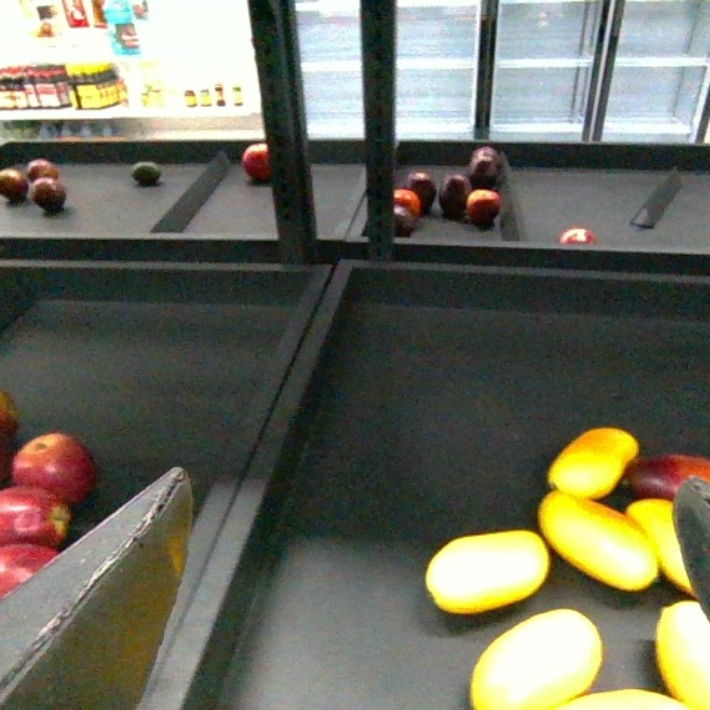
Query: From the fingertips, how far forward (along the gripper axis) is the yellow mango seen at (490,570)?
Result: 10.4 in
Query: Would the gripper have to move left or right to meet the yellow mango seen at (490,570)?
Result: Right
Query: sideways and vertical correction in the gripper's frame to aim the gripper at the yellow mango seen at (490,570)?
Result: Right by 3.2 in and down by 12.9 in
